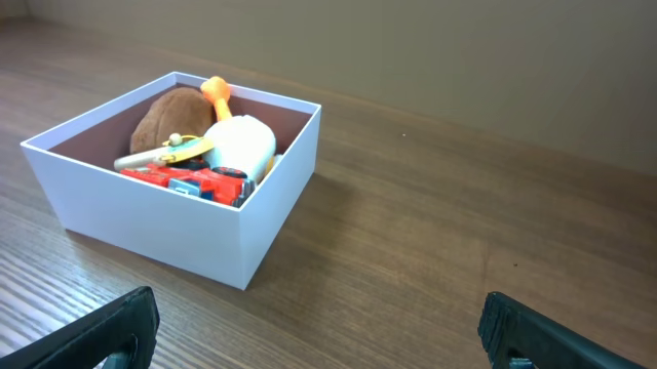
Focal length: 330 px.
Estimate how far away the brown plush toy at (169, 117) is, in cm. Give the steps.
Actual span ≈ 7.4 cm
Edges: (138, 126), (211, 106)
Span in pixels = √((211 - 138)² + (126 - 106)²) = 76 px
Distance from the camera = focal length · actual span / span in pixels = 330 · 7.4 / 76 = 32.1 cm
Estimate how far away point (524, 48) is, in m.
0.491
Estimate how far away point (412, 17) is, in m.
0.525
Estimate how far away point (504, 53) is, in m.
0.505
